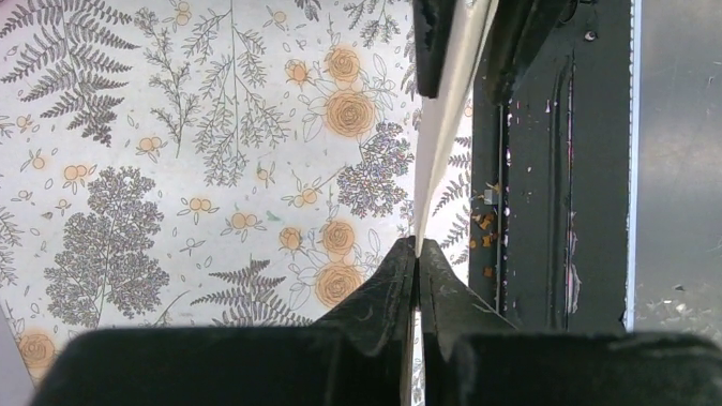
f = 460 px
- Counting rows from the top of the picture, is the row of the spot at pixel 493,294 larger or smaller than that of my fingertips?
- larger
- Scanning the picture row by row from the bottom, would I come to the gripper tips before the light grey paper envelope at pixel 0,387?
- no
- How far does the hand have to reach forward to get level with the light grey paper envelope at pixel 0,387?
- 29 millimetres
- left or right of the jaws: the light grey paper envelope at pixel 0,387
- left
